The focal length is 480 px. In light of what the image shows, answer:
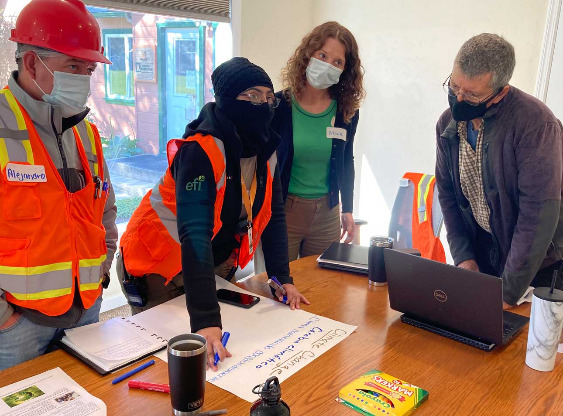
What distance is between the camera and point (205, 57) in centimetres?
364

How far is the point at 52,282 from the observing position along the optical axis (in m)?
1.33

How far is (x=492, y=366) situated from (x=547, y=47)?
2477 mm

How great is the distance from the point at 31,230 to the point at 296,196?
4.11 feet

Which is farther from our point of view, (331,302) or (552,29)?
(552,29)

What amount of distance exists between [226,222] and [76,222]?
436mm

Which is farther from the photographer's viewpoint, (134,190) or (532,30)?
(134,190)

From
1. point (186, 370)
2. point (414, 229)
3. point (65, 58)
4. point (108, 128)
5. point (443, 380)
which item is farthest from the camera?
point (108, 128)

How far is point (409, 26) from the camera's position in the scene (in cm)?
351

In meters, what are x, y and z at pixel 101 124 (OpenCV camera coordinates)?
(-1.24, -0.57, 3.33)

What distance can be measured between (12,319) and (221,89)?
0.88 m

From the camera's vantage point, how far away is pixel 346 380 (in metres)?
1.12

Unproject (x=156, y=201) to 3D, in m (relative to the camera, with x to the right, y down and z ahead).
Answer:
(-0.40, -0.02, 1.54)

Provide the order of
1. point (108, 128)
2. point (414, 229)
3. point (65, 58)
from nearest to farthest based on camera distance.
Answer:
1. point (65, 58)
2. point (414, 229)
3. point (108, 128)

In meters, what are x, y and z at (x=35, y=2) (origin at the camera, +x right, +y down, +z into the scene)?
(-0.70, -0.58, 1.38)

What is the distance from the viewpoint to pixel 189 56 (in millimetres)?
3633

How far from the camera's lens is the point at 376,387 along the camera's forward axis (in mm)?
1079

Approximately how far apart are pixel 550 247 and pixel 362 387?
916 mm

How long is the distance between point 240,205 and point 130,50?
2.30 meters

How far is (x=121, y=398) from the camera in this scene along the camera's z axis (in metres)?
1.02

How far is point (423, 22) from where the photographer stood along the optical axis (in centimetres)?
343

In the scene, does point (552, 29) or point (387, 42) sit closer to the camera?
point (552, 29)

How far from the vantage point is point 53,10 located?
4.48 feet
